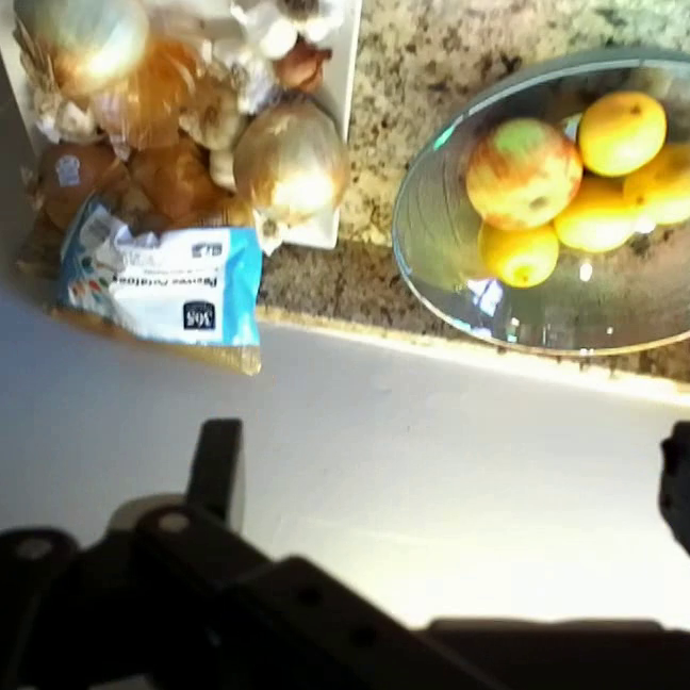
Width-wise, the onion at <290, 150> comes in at 8.9 centimetres.
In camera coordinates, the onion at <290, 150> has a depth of 57.1 centimetres.
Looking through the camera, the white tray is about 57.9 centimetres away.
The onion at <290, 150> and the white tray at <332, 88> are 5.8 centimetres apart.
